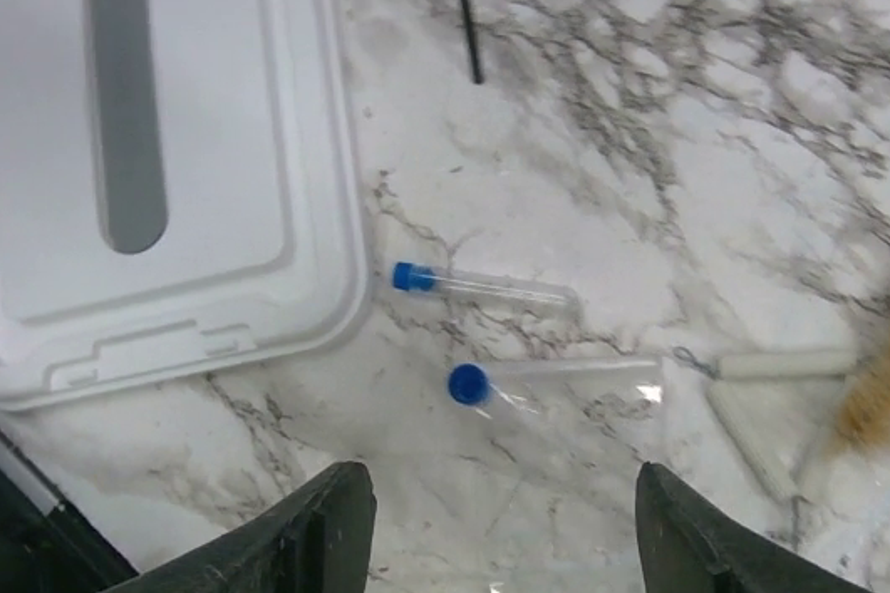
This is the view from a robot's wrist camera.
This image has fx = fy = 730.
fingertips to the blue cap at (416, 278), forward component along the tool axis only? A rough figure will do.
roughly 165 mm
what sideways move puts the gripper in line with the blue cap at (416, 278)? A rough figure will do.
44 mm left
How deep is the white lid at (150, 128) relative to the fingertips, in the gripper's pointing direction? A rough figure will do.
roughly 243 mm
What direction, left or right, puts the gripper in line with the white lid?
left
